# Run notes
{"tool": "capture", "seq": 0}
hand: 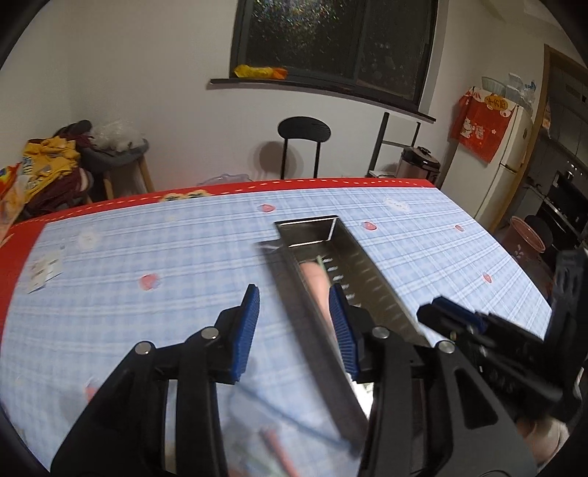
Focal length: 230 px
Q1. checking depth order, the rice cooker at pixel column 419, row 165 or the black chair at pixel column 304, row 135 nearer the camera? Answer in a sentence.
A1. I'd say the black chair.

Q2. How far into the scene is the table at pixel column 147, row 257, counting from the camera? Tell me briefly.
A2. 26.4 cm from the camera.

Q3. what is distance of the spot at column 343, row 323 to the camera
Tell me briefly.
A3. 9.1 cm or so.

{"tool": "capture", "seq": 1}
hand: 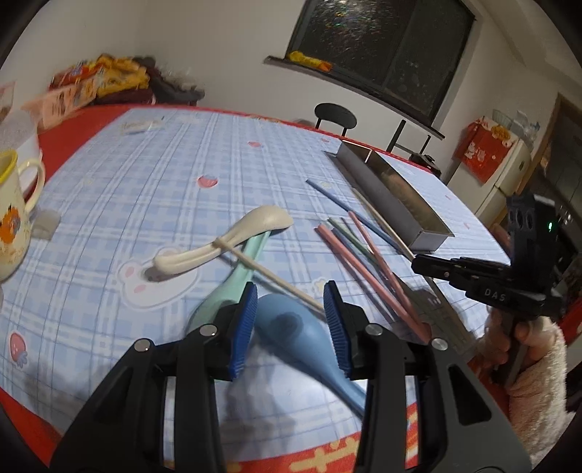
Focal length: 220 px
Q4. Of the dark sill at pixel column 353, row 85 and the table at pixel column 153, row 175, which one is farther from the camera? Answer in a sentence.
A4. The dark sill is farther.

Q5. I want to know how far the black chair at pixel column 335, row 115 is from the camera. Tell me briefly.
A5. Depth: 109.6 cm.

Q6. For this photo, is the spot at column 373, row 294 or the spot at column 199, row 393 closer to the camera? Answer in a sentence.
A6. That's the spot at column 199, row 393.

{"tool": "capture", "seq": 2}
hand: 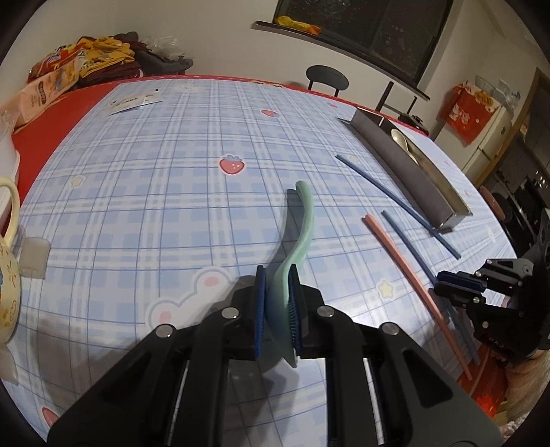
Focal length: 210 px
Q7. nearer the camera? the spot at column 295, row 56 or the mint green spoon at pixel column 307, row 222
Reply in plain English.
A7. The mint green spoon at pixel column 307, row 222, I think.

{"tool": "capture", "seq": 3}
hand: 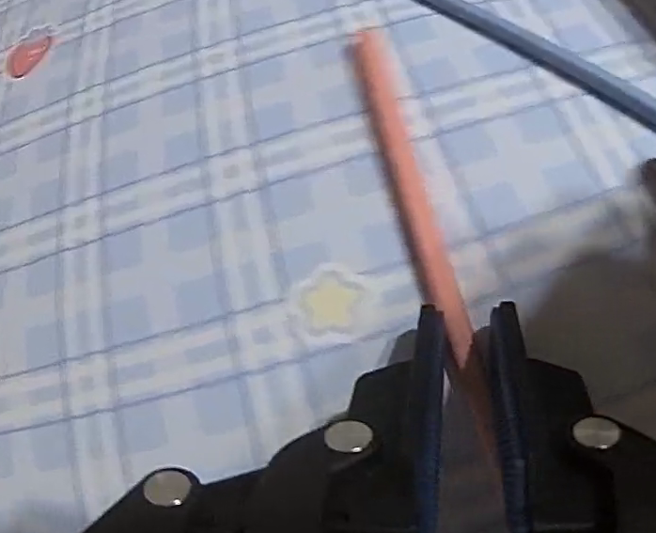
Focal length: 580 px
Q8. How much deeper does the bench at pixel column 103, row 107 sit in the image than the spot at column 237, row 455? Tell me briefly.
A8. Around 5.9 cm deeper.

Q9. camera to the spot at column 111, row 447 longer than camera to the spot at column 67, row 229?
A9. No.

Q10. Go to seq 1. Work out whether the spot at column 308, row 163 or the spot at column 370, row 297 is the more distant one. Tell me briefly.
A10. the spot at column 308, row 163

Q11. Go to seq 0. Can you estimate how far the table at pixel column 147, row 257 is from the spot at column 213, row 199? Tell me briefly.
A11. Just about 16.8 cm.

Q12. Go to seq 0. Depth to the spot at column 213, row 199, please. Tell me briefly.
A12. Estimated at 39.0 cm.

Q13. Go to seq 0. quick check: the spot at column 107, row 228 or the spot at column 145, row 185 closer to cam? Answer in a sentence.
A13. The spot at column 107, row 228 is in front.

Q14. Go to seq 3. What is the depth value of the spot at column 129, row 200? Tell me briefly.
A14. 16.7 cm or so.

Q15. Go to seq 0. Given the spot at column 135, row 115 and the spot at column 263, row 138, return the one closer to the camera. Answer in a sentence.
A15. The closer one is the spot at column 135, row 115.

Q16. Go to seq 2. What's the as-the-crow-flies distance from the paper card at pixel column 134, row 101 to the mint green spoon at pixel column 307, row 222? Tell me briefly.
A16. Close to 31.4 cm.

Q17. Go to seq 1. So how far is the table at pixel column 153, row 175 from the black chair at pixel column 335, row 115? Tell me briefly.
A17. 111.8 cm or so.

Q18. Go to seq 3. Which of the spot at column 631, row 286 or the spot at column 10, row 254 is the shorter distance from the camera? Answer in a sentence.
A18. That's the spot at column 631, row 286.

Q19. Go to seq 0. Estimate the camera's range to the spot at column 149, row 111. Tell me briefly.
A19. Roughly 77.7 cm.

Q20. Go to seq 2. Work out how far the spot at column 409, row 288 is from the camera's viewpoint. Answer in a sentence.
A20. Its depth is about 15.6 cm.

